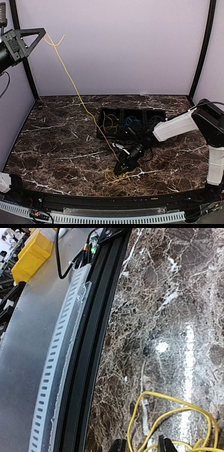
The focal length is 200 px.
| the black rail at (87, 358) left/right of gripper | left |
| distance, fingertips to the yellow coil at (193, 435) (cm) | 5 |
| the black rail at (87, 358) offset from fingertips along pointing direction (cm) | 14 |
